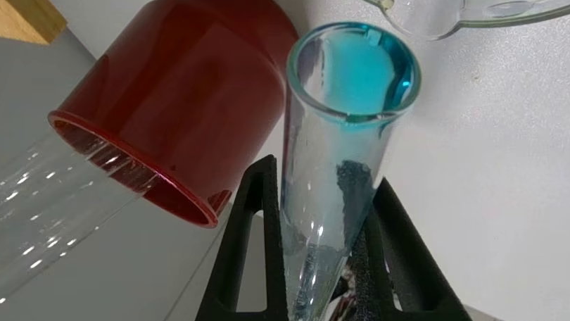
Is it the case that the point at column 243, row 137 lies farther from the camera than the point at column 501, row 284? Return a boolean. false
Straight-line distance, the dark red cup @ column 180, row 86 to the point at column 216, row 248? 46.2 centimetres
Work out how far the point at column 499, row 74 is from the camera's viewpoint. 17.0 centimetres
